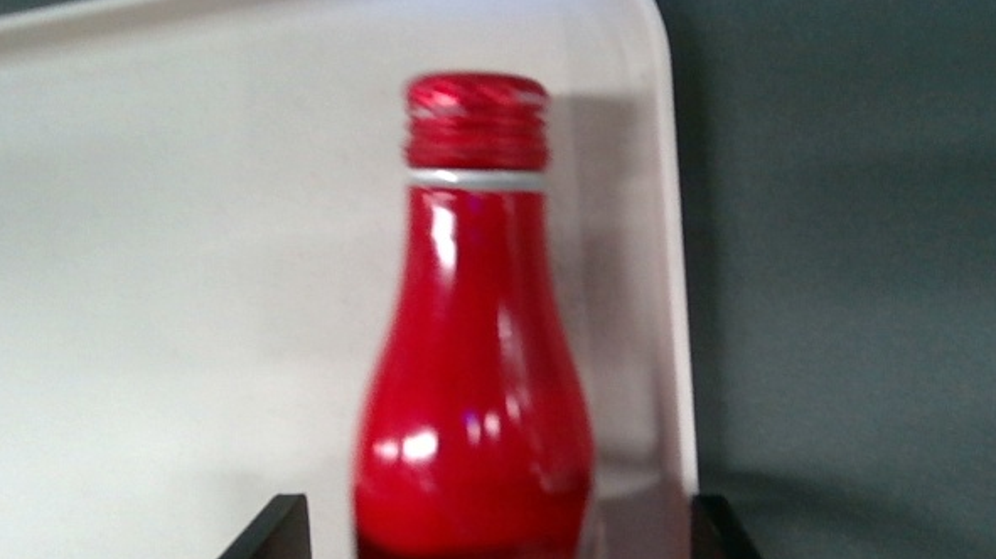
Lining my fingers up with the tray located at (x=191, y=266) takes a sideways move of 9 cm left.
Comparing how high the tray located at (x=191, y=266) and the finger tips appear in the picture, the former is higher.
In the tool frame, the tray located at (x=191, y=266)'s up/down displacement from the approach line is 5 cm up.
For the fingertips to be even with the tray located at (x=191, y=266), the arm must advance 4 cm.
